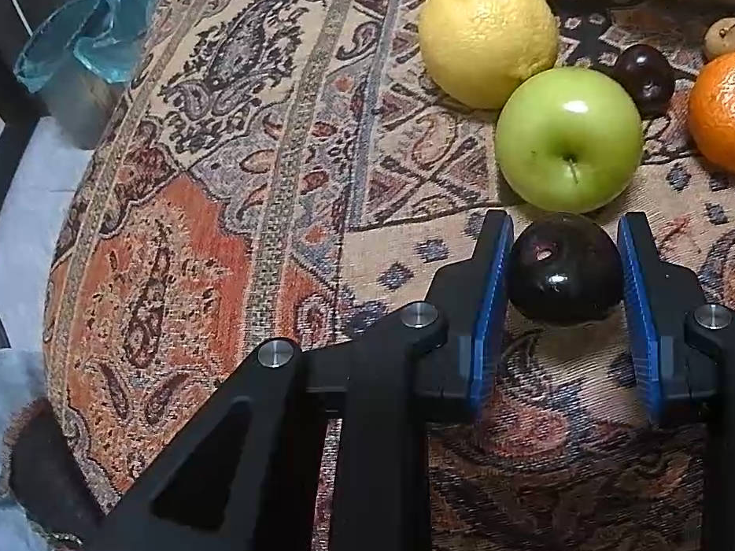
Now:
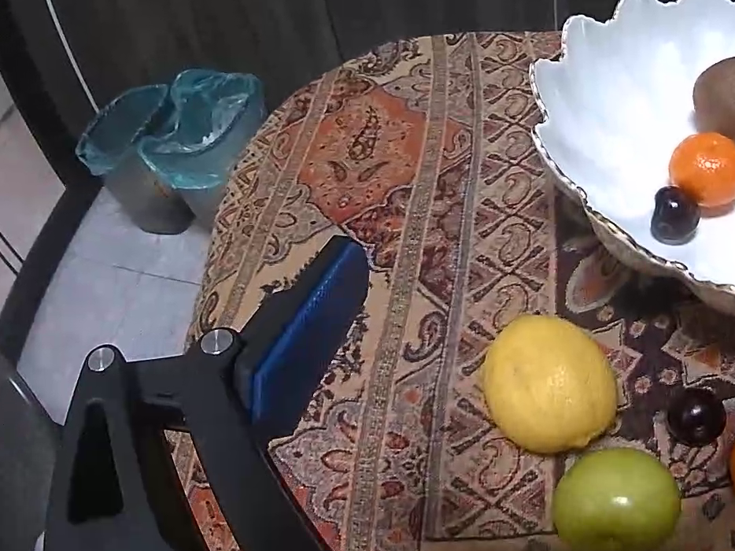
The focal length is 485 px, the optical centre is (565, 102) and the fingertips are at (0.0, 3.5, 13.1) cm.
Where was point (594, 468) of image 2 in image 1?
[539, 82]
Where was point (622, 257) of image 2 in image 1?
out of view
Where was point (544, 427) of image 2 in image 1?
[483, 44]
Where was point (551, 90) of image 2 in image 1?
out of view
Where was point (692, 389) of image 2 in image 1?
[634, 46]
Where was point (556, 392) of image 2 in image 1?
out of view
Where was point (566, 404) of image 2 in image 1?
[507, 13]
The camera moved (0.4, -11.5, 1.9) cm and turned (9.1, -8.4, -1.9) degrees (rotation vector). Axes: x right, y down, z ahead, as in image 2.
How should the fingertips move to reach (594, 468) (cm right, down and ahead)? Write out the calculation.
In image 1: (539, 82)
Lens distortion: too large to triangulate
Estimated depth ≈ 13.7 cm
Right of the camera ≈ 1.0 cm
Down from the camera ≈ 13.1 cm
From the fingertips = (right, down, depth) - fingertips = (1.0, 13.1, 13.7) - (0.0, 3.5, 13.1) = (1.0, 9.6, 0.6) cm
Between the fingers? no
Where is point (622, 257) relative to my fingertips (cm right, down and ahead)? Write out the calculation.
In image 1: out of view, so can't triangulate
Estimated depth ≈ 21.8 cm
Right of the camera ≈ 2.7 cm
Down from the camera ≈ 7.3 cm
From the fingertips = (right, down, depth) - fingertips = (2.7, 7.3, 21.8) - (0.0, 3.5, 13.1) = (2.7, 3.8, 8.7) cm
Between the fingers? no
